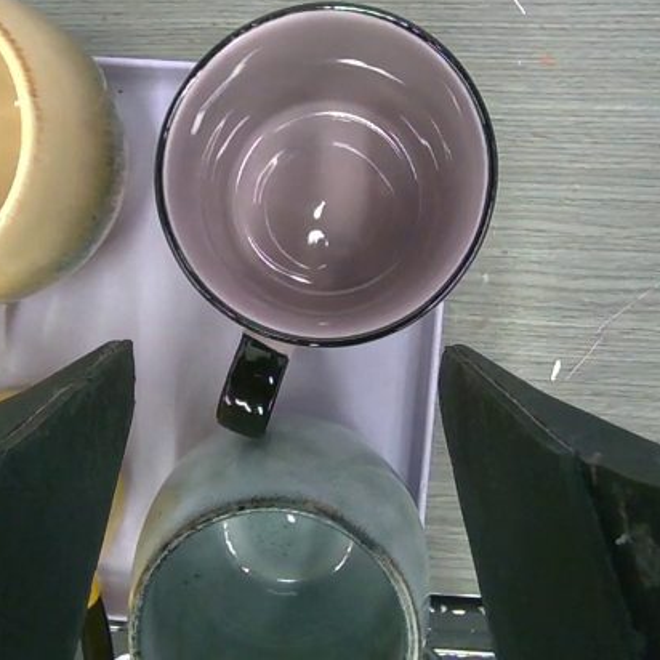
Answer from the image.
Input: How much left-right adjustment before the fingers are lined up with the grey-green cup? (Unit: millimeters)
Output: Close to 7 mm left.
